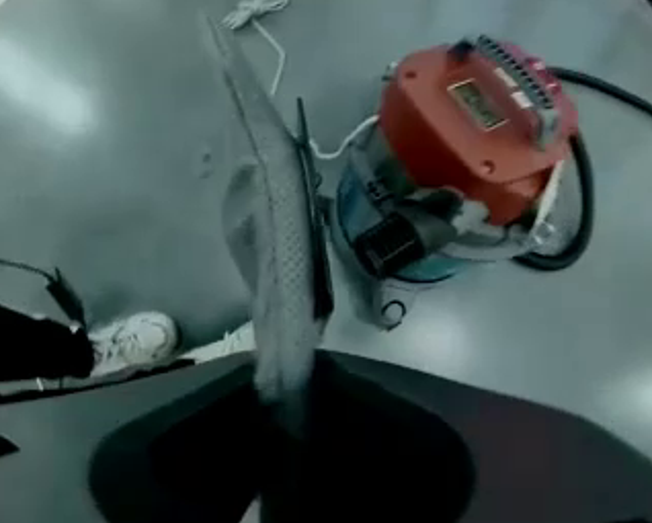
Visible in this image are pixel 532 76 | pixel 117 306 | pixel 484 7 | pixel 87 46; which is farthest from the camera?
pixel 484 7

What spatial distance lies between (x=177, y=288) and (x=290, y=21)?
94.3 centimetres

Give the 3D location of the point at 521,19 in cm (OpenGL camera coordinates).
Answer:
(87.7, 97.2, -97.3)

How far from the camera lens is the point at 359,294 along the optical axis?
70.4 centimetres

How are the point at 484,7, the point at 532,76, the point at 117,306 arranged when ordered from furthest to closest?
the point at 484,7, the point at 117,306, the point at 532,76

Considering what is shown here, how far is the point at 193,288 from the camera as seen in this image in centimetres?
67.6

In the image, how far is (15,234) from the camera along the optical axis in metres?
0.643

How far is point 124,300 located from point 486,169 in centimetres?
75.6

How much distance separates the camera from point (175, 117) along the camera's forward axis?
75.9cm

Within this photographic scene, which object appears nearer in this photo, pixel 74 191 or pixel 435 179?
pixel 435 179

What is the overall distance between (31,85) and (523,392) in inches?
72.88

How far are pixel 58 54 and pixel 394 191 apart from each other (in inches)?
55.30

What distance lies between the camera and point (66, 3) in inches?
33.34

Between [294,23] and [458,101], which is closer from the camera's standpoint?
[458,101]

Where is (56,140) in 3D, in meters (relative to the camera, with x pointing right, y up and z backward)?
(-0.848, 0.349, -0.713)

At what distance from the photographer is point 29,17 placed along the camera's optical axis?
819mm

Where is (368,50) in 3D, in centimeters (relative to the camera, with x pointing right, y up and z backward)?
(15.3, 67.2, -85.7)

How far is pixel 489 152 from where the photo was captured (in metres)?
0.265

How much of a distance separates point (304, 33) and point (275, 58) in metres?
0.155

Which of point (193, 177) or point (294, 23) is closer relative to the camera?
point (193, 177)

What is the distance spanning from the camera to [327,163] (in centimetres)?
78.1

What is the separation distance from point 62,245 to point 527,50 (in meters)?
1.697

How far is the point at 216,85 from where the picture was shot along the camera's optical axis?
2.590 feet
